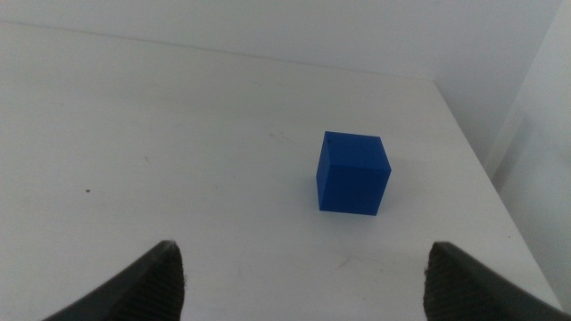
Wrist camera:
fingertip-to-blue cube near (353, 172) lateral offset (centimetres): 4.8 to the right
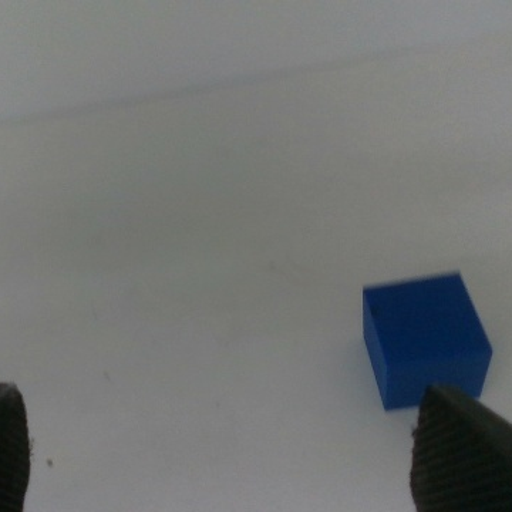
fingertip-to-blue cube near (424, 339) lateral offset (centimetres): 10.9 to the right
